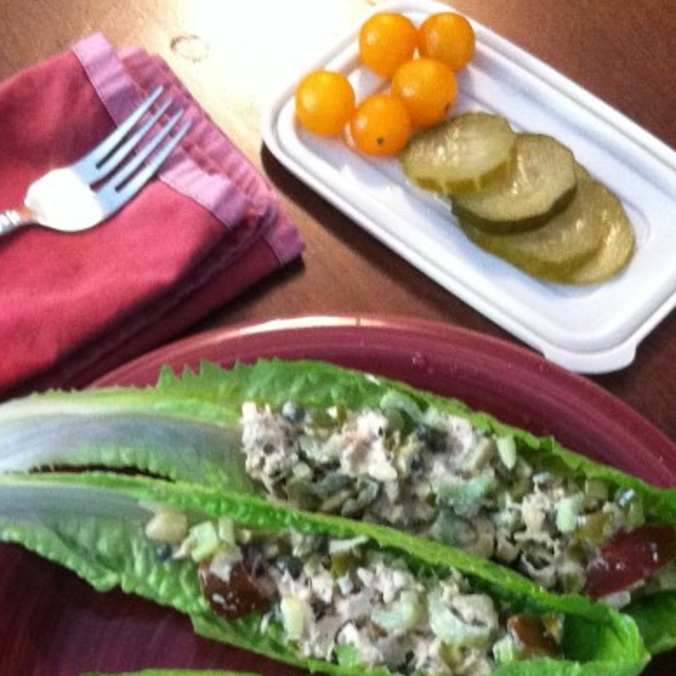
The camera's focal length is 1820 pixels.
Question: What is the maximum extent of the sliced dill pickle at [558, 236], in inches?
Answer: around 1.9in

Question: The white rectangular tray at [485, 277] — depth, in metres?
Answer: Estimated at 0.634m.

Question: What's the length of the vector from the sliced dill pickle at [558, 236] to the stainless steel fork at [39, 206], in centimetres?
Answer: Roughly 18.0cm.

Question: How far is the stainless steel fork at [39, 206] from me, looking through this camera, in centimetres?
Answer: Its depth is about 62.9cm.

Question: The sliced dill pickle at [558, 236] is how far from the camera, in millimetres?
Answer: The sliced dill pickle at [558, 236] sits about 631mm away.

